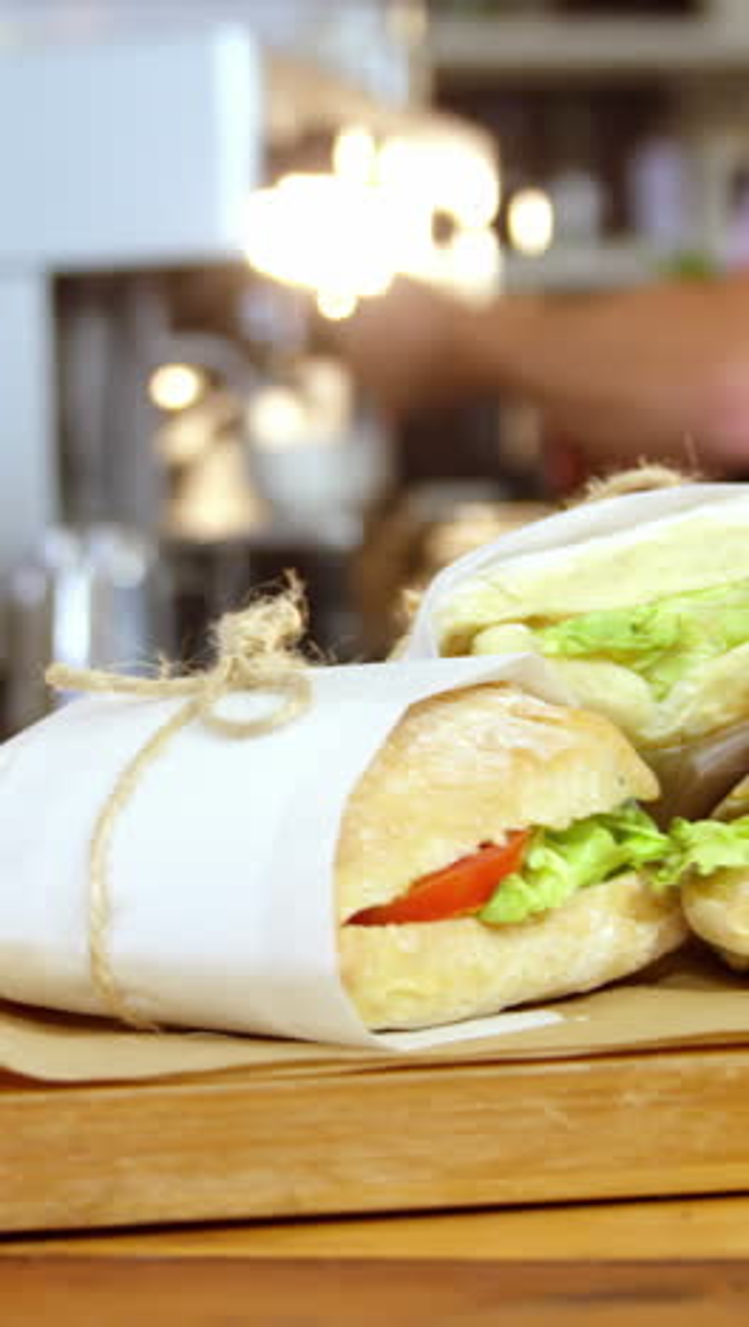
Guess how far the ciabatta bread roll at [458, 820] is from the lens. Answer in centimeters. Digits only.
70.9

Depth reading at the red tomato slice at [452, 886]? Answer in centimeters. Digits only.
70.7

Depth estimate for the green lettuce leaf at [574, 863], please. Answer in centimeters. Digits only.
73.4

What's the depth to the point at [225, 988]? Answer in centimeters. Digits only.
67.5

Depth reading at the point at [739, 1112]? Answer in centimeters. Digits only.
66.9

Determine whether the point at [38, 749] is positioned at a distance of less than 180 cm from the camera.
Yes

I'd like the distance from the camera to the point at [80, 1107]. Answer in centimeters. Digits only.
65.9

